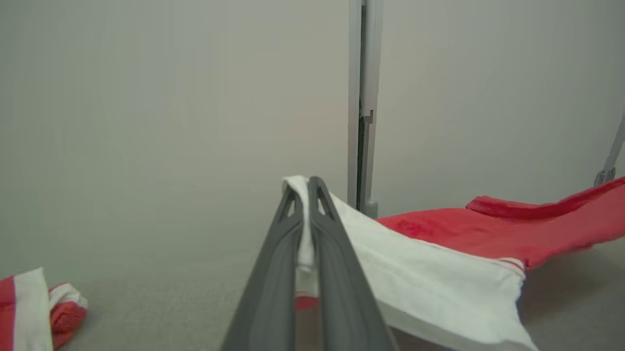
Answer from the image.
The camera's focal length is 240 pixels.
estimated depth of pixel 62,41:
40.9cm.
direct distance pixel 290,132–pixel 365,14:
31.8cm.
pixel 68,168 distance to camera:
47.7cm.
